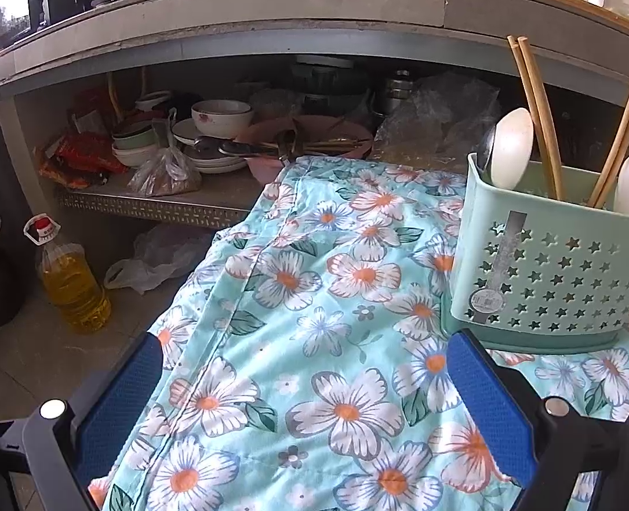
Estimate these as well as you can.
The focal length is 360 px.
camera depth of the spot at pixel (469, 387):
9.7 cm
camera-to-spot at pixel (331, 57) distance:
73.4 cm
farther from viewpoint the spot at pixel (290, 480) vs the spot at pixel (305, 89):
the spot at pixel (305, 89)
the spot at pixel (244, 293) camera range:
30.3 cm
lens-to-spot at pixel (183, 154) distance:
72.5 cm
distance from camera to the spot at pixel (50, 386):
70.2 cm
